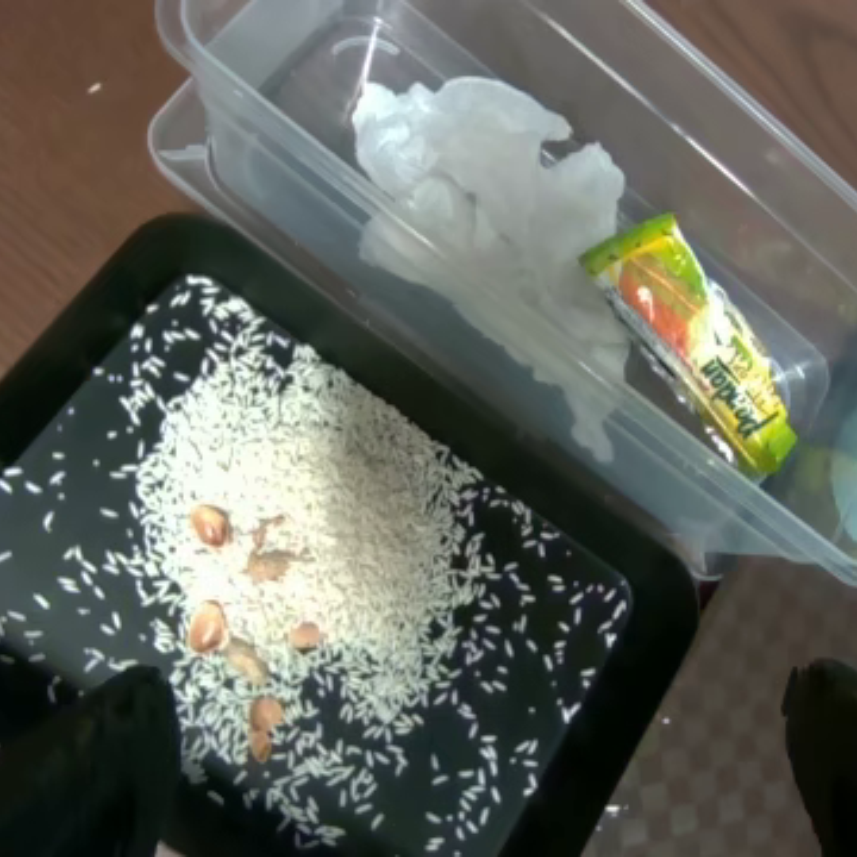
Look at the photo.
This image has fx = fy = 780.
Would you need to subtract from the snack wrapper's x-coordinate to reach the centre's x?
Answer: Yes
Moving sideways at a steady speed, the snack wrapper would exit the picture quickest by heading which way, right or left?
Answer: Right
